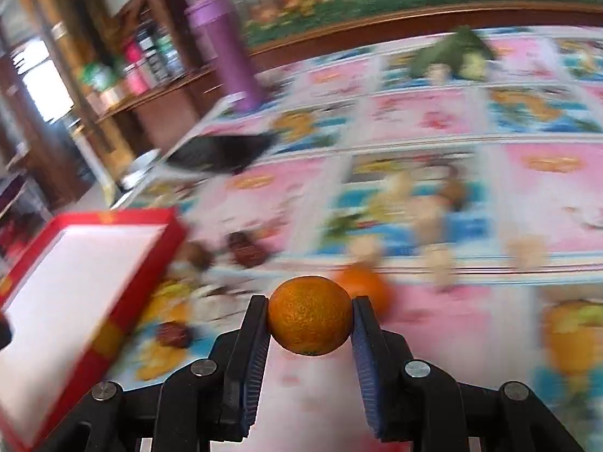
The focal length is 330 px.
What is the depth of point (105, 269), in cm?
29.7
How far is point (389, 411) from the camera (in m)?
0.067
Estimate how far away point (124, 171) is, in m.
1.930
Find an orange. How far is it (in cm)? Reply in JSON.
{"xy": [310, 318], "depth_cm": 10.3}
